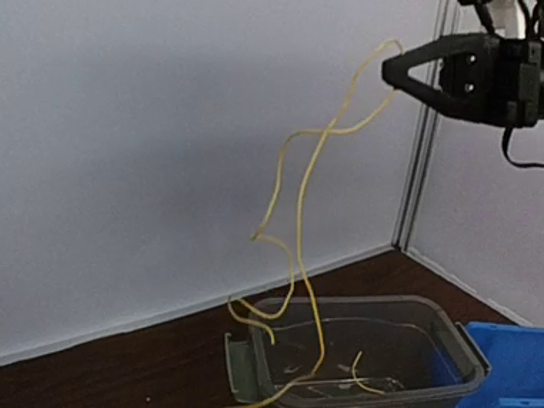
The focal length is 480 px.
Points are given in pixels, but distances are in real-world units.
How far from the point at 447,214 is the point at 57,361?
2.501 feet

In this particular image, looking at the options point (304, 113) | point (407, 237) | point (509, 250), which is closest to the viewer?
point (304, 113)

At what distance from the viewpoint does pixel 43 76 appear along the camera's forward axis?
0.497 m

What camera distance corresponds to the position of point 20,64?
47.6cm

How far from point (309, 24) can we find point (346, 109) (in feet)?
0.562

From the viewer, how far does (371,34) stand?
766mm

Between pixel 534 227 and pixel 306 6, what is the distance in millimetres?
548

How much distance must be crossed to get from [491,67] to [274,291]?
0.570 m

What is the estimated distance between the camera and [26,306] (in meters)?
0.586

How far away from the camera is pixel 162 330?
2.224ft

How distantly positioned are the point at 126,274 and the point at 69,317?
10.6 centimetres

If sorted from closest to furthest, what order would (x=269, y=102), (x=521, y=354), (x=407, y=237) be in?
(x=521, y=354) → (x=269, y=102) → (x=407, y=237)

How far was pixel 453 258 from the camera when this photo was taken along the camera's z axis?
0.938m

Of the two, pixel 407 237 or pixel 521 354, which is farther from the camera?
pixel 407 237

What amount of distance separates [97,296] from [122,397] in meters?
0.163

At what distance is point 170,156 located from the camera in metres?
0.639

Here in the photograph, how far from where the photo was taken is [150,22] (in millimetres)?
548

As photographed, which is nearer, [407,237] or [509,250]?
[509,250]

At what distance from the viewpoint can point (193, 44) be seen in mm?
595

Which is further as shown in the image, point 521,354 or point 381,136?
point 381,136

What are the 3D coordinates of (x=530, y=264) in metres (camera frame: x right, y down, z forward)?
(0.474, 0.109, 0.791)

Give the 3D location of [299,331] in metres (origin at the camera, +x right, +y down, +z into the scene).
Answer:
(0.033, 0.154, 0.567)

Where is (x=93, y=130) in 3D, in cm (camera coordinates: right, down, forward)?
(-22.0, -9.1, 56.1)
